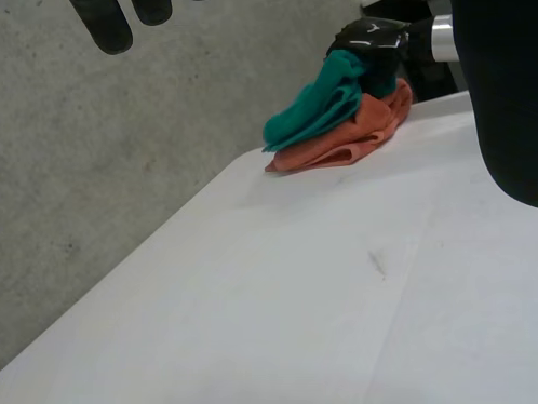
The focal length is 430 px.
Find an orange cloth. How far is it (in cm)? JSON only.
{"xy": [358, 136], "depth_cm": 63.0}
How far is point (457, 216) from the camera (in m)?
0.406
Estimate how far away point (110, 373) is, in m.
0.438
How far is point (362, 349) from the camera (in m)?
0.315
